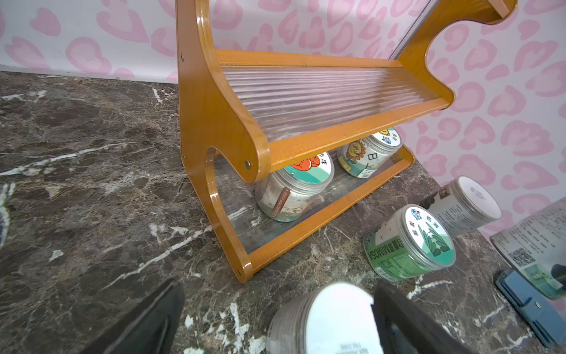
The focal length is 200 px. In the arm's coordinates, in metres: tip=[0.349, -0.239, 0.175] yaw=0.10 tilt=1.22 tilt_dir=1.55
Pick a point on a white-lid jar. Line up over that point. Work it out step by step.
White-lid jar: pixel (324, 319)
Spot straight below the gripper: (228, 331)
Gap right in the picture ≈ 0.060 m
Gap up in the picture ≈ -0.001 m
Picture right, in the arm's axes = (cos(yaw), sin(yaw)) = (cos(0.10), sin(0.10)) = (0.995, 0.100)
Picture up, in the arm's axes = (-sin(yaw), cos(yaw)) = (-0.100, 0.995)
Move = gap right × picture right + gap up × picture up = 0.060 × (0.995, 0.100) + (-0.001) × (-0.100, 0.995) = (0.060, 0.005) m
Goal = tip + move = (0.349, -0.239) + (0.060, 0.005) = (0.409, -0.234) m
Length of the move = √(0.060² + 0.005²) = 0.060 m
Lined up before moving (within 0.02 m)? 0.060 ≥ 0.02, so no
